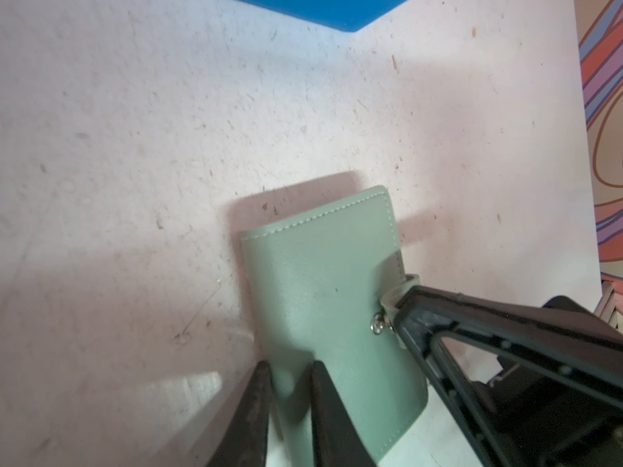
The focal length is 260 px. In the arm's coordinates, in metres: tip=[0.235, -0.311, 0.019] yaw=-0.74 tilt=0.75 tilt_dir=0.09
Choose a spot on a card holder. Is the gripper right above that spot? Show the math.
Card holder: at (317, 283)
Where the gripper would land: (287, 381)
Offset right in the picture: about 0.009 m
Offset up in the picture: about 0.032 m
Picture right, in the arm's axes = (cos(yaw), sin(yaw)) = (cos(-0.74), sin(-0.74)) = (0.738, -0.674)
Picture up, in the arm's axes = (-sin(yaw), cos(yaw)) = (0.674, 0.738)
Move = offset right * picture right + offset up * picture up = 0.009 * (0.738, -0.674) + 0.032 * (0.674, 0.738) = (0.028, 0.018) m
New position = tip + move = (0.235, -0.311) + (0.028, 0.018) = (0.263, -0.293) m
Length of the move = sqrt(0.028^2 + 0.018^2) = 0.033 m
Lined up (within 0.02 m)? 0.033 >= 0.02, so no
